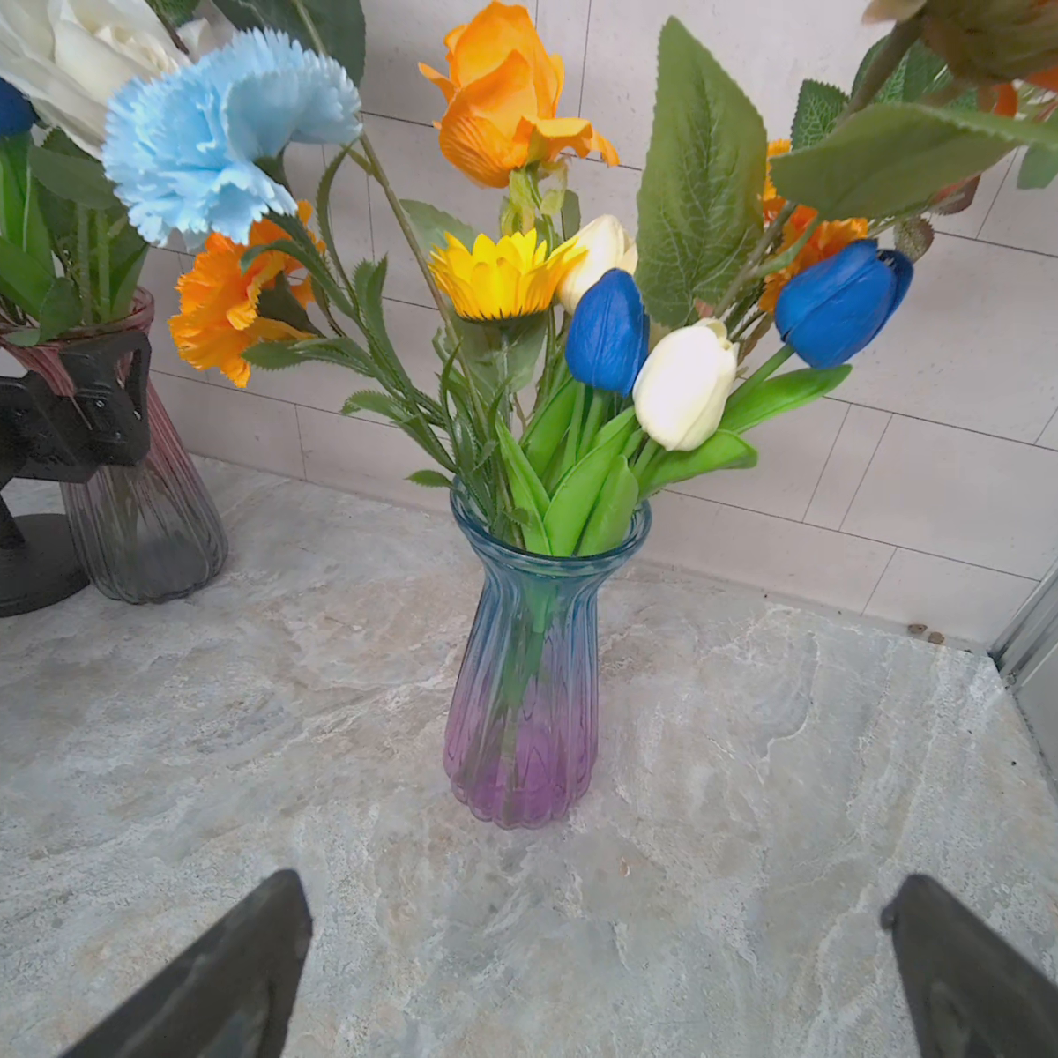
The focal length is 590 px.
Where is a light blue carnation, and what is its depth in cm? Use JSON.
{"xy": [260, 97], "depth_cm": 16.3}
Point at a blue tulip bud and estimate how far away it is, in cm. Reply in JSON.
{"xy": [836, 306], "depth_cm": 19.9}
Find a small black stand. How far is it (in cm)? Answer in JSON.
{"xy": [7, 570], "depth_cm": 48.0}
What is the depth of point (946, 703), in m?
0.538
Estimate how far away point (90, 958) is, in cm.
31.3
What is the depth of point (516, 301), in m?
0.260
